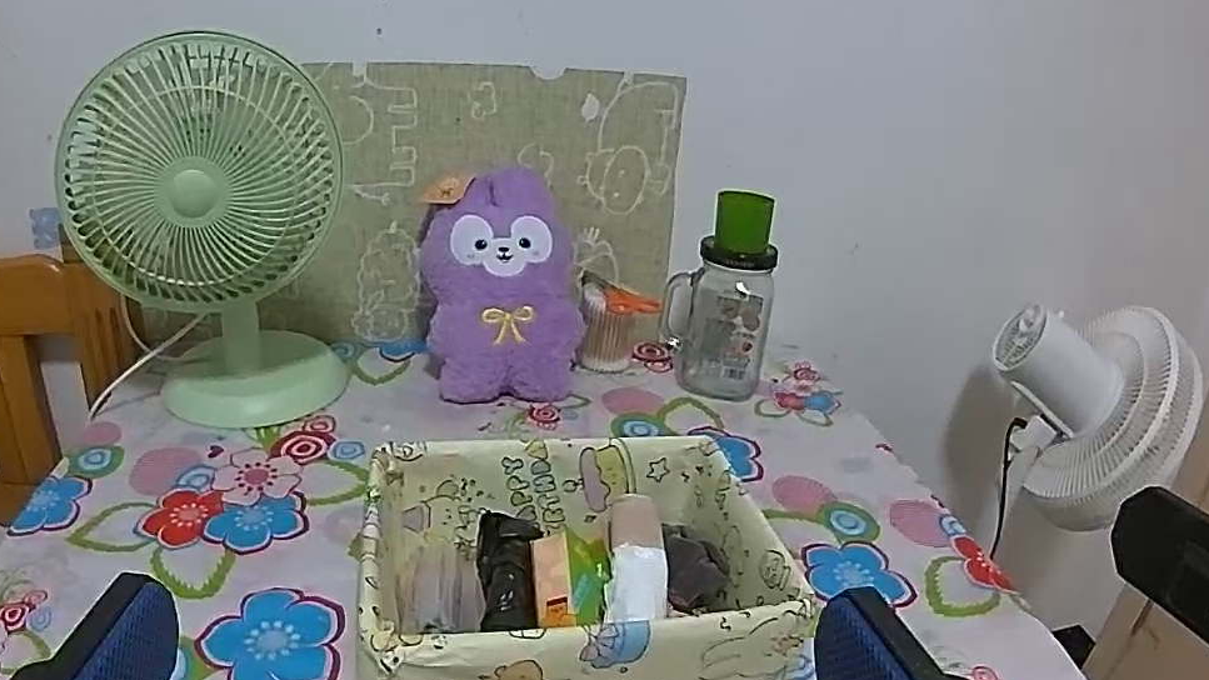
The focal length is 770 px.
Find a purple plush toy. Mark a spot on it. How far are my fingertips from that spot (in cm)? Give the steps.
Where the fingertips would meet: at (490, 562), depth ≈ 13.1 cm
Purple plush toy: at (503, 289), depth ≈ 66.5 cm
Forward = object depth − fingertip depth = 66.5 − 13.1 = 53.4 cm
Right of the fingertips ≈ 1.0 cm
Down from the fingertips ≈ -9.7 cm
Distance = √(forward² + right² + down²) = √(53.4² + 1.0² + (-9.7)²) = 54.3 cm
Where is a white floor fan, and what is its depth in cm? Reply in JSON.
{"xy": [1097, 408], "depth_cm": 68.1}
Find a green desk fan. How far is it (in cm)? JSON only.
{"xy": [203, 226], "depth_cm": 50.9}
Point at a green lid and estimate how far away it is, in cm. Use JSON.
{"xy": [743, 221], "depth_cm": 63.9}
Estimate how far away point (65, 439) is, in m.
0.811
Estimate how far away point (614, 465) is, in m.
0.431
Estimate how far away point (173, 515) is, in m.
0.504
